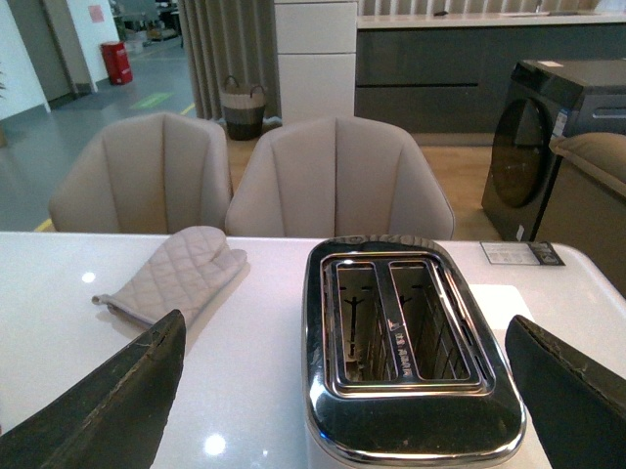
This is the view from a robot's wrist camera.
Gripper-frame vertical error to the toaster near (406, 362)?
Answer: 158 mm down.
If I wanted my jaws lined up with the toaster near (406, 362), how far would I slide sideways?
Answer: 62 mm right.
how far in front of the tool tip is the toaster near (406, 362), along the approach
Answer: 131 mm.
